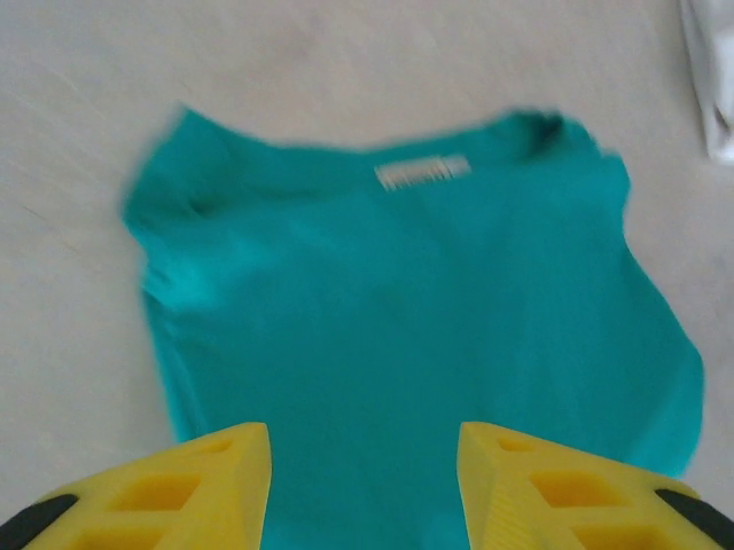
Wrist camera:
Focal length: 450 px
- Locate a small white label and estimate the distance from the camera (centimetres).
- column 422, row 172, 21.8 cm
